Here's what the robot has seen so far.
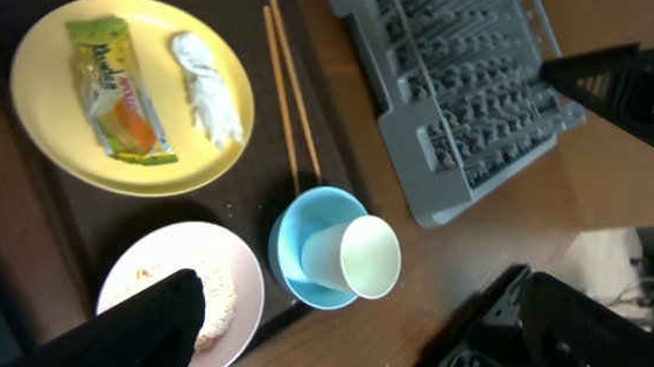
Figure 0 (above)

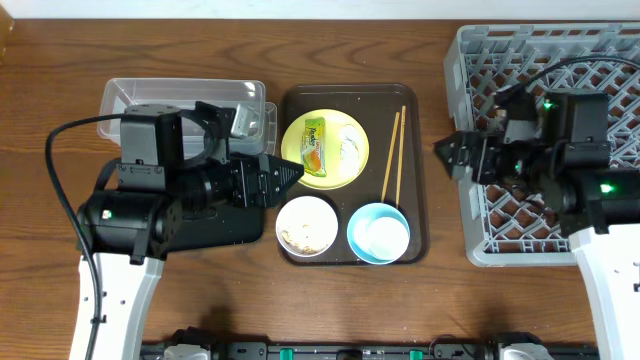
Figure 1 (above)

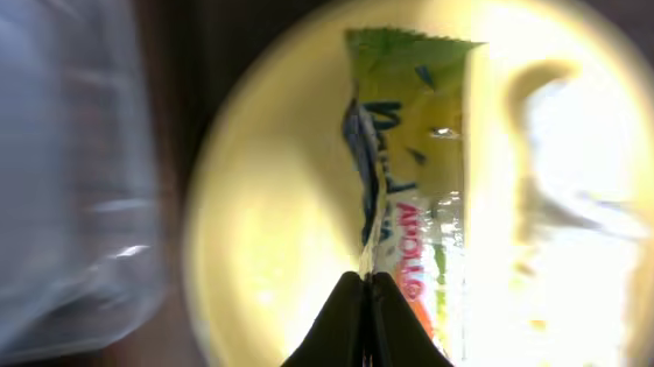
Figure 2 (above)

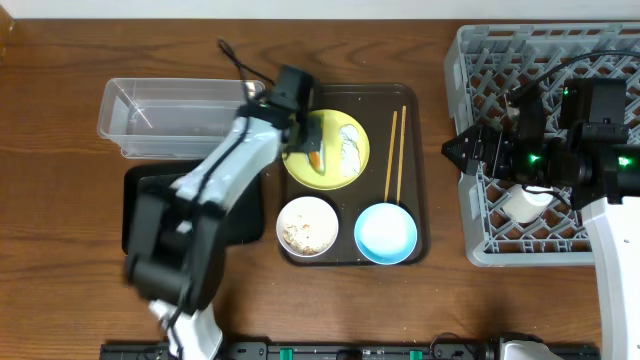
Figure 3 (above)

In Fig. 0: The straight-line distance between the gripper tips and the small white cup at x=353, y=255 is 28.2 centimeters.
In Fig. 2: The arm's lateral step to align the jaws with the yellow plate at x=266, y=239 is 3.5 centimeters left.
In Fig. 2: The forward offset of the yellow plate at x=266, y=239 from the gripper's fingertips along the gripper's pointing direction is 4.2 centimeters.
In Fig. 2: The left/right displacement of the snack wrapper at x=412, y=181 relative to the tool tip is 2.0 centimeters right.
